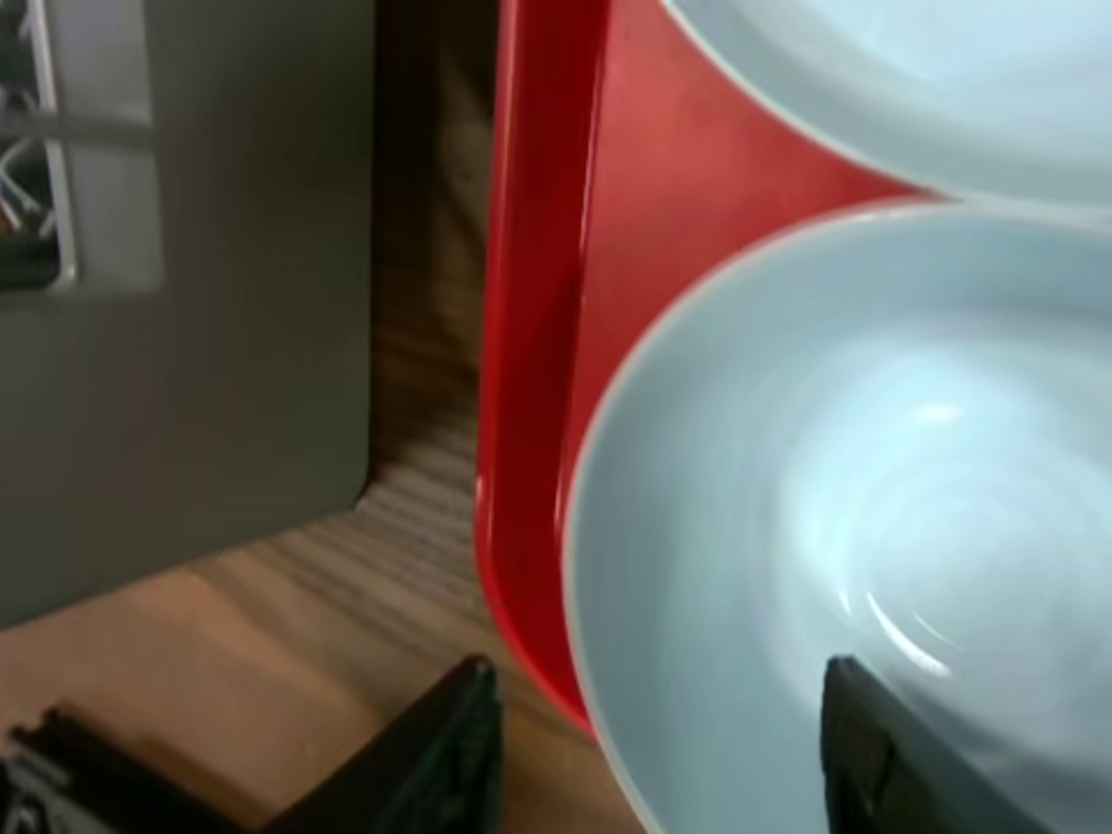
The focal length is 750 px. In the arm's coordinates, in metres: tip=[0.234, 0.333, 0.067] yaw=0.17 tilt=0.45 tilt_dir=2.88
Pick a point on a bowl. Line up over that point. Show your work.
Bowl: at (995, 455)
Going straight down, the gripper lands at: (785, 521)
Gap right in the image: about 0.037 m
Gap up in the image: about 0.018 m
Image right, in the arm's axes = (cos(yaw), sin(yaw)) = (cos(0.17), sin(0.17)) = (0.986, 0.169)
Image up, in the arm's axes = (-sin(yaw), cos(yaw)) = (-0.169, 0.986)
Move = gap right * image right + gap up * image up = 0.037 * (0.986, 0.169) + 0.018 * (-0.169, 0.986) = (0.033, 0.024) m
Target = tip + move = (0.234, 0.333) + (0.033, 0.024) = (0.267, 0.357) m
Distance to move = sqrt(0.033^2 + 0.024^2) = 0.041 m
Lined up before moving (within 0.02 m)? 0.041 >= 0.02, so no
